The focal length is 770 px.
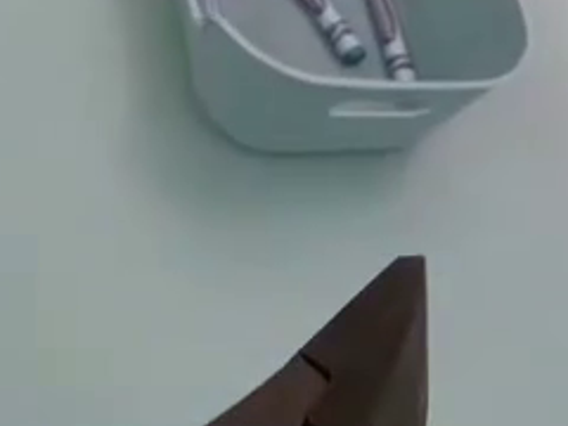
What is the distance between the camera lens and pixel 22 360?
21.5 centimetres

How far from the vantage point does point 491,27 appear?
0.836 feet

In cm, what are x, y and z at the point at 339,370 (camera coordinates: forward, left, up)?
(7.4, -0.6, -1.5)

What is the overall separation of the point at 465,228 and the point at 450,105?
2.18 inches

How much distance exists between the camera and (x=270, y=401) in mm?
70

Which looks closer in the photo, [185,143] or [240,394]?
[240,394]

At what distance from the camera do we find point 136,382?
220 mm

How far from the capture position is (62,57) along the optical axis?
255 millimetres

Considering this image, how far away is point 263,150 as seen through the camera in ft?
0.859

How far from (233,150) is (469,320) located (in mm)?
97

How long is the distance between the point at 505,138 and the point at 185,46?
0.126 m

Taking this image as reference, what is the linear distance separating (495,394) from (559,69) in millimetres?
155

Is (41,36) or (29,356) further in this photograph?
(41,36)

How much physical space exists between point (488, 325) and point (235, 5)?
144 millimetres

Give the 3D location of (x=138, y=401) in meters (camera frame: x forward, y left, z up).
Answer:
(0.218, 0.036, -0.049)

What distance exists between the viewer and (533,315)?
267 mm

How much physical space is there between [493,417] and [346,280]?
0.215 ft

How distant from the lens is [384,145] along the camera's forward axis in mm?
266

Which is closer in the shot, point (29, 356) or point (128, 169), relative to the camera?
point (29, 356)

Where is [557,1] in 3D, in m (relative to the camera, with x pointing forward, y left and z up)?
(0.346, -0.130, 0.102)

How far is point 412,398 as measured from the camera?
0.273 feet
